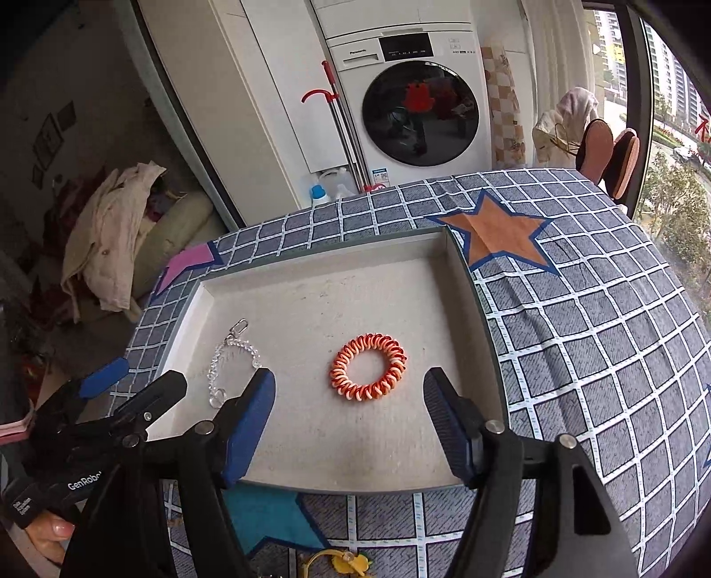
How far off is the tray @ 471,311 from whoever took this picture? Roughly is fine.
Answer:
19 centimetres
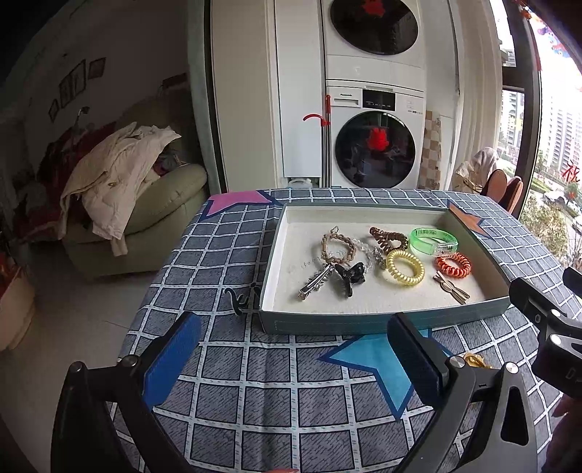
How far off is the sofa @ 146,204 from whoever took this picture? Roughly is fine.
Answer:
77 centimetres
